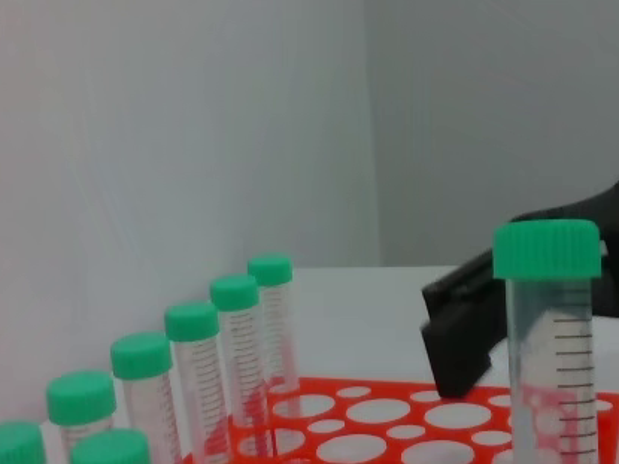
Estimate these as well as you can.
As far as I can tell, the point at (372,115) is 111 cm from the camera.
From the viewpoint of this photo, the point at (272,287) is 41 cm away.
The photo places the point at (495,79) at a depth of 104 cm.
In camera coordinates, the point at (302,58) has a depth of 93 cm.
